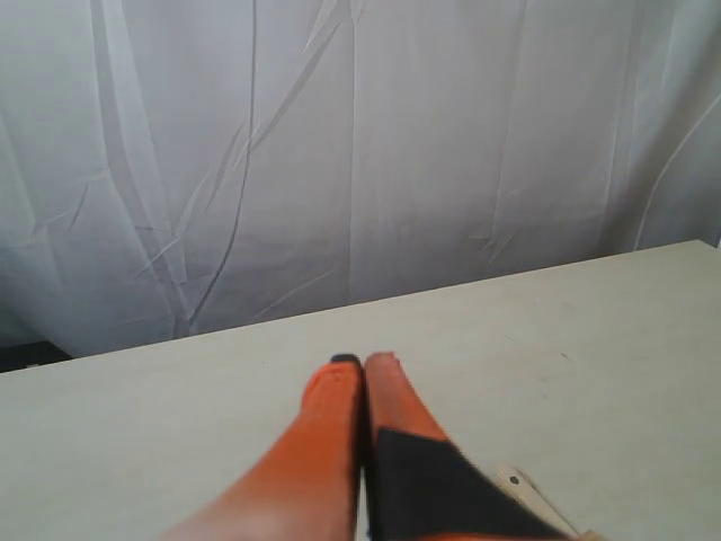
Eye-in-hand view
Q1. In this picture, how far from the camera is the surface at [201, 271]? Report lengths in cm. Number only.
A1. 78.4

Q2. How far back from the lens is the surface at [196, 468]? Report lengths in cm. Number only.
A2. 50.7

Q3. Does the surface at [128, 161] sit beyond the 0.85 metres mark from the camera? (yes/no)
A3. No.

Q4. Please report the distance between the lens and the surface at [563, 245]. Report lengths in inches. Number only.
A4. 39.5

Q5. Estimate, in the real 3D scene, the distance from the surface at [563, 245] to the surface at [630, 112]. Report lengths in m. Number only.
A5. 0.249

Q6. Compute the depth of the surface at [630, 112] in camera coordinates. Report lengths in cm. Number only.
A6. 88.6

